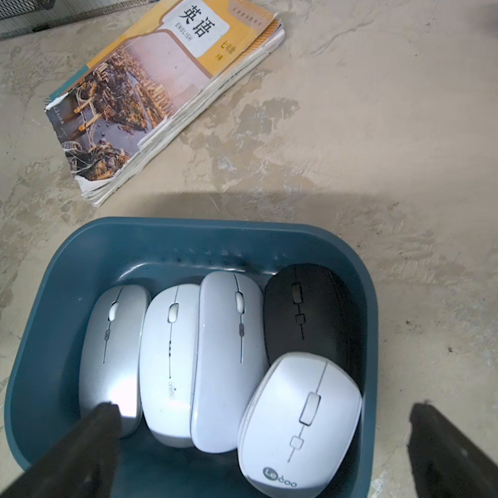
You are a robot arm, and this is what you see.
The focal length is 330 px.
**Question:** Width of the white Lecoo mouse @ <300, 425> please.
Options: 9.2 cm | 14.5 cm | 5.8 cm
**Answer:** 5.8 cm

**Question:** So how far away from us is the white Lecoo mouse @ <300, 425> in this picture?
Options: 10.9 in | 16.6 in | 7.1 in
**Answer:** 7.1 in

